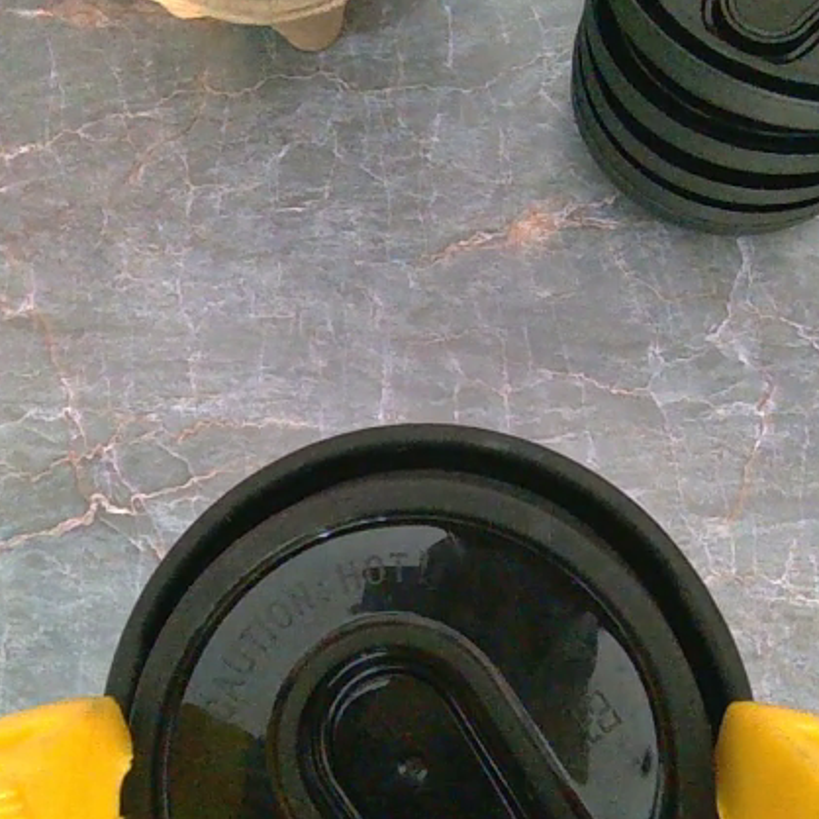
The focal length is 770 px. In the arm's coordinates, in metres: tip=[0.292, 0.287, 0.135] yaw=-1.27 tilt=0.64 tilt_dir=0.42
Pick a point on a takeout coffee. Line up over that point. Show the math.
Takeout coffee: pixel (414, 733)
Where the gripper would land: (424, 740)
Gap right in the picture ≈ -0.002 m
Gap up in the picture ≈ 0.002 m
Picture right, in the arm's axes = (cos(yaw), sin(yaw)) = (cos(-1.27), sin(-1.27)) = (0.296, -0.955)
Picture up, in the arm's axes = (-sin(yaw), cos(yaw)) = (0.955, 0.296)
Move = gap right × picture right + gap up × picture up = -0.002 × (0.296, -0.955) + 0.002 × (0.955, 0.296) = (0.001, 0.003) m
New position = tip + move = (0.292, 0.287) + (0.001, 0.003) = (0.293, 0.290) m
Distance to move = √(0.001² + 0.003²) = 0.003 m
Lined up before moving (within 0.02 m)? 0.003 < 0.02, so yes
